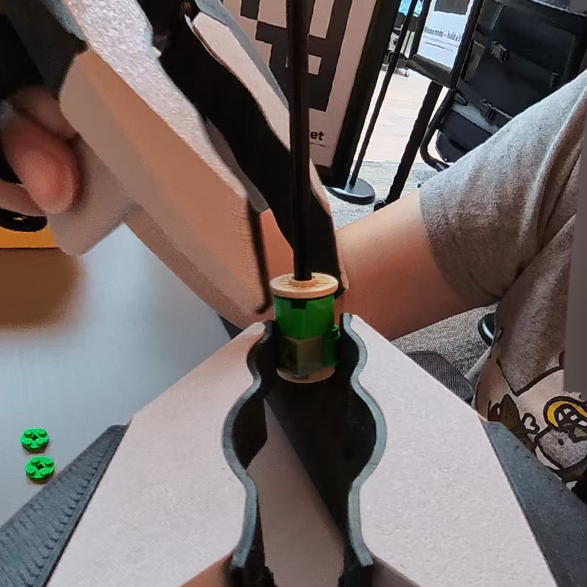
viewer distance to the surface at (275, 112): 16.9 cm
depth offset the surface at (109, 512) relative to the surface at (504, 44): -165.4 cm
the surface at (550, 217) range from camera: 34.3 cm
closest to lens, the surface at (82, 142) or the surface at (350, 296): the surface at (82, 142)
